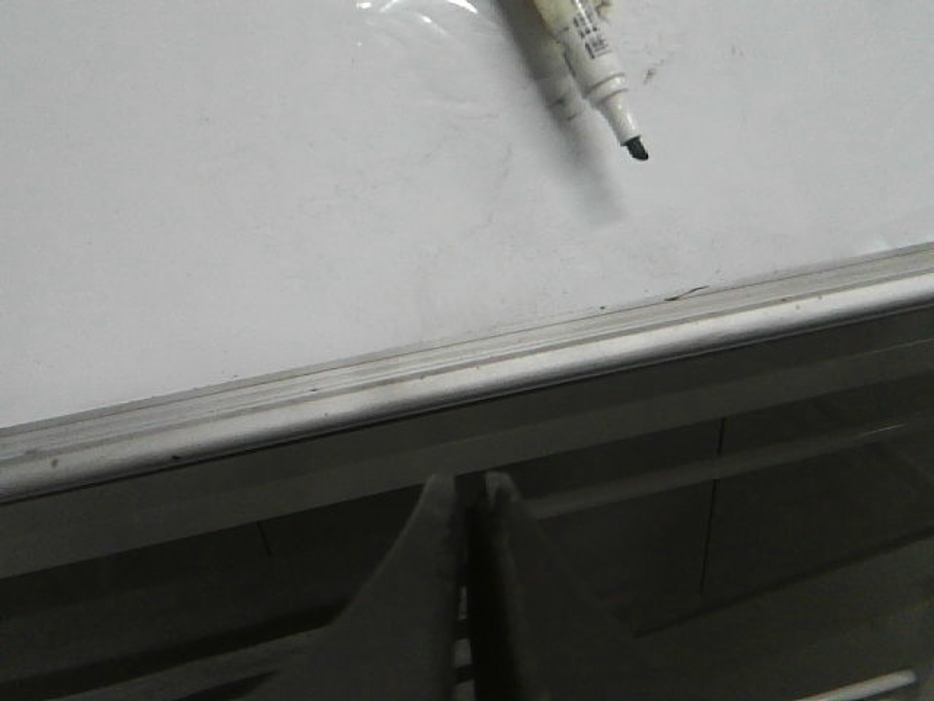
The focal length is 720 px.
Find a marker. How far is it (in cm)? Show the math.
Pixel: (572, 21)
Edges: (578, 86), (619, 64)
Span in the image = √((619 - 578)² + (86 - 64)²) = 47 px
Actual span ≈ 1.4 cm
Distance from the camera = focal length · actual span / span in the image = 720 · 1.4 / 47 = 21.4 cm
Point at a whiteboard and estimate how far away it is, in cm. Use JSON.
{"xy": [251, 189], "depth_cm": 22.6}
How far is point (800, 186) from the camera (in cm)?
24.5
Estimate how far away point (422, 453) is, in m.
0.239
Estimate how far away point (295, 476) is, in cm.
23.3
